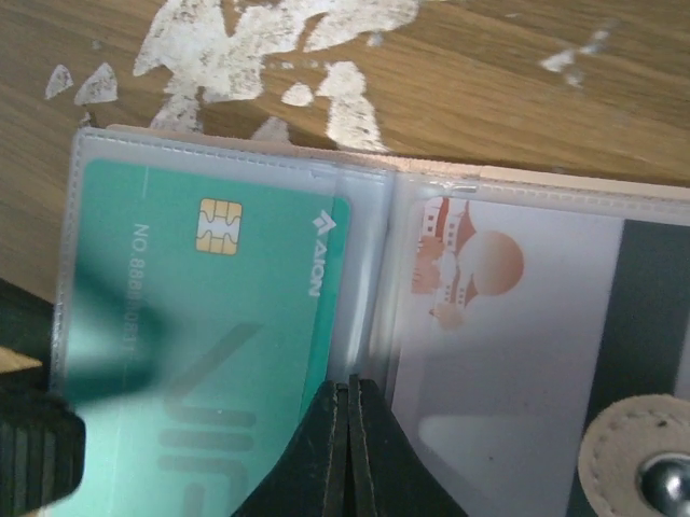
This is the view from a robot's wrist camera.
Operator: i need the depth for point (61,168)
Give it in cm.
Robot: 13.1 cm
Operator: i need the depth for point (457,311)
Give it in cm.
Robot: 8.7 cm
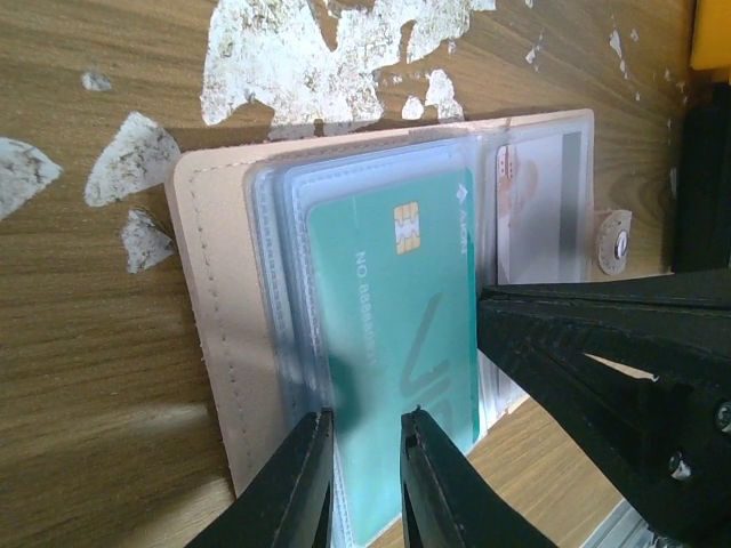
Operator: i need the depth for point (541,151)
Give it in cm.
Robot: 14.5 cm
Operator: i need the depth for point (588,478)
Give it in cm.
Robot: 24.5 cm
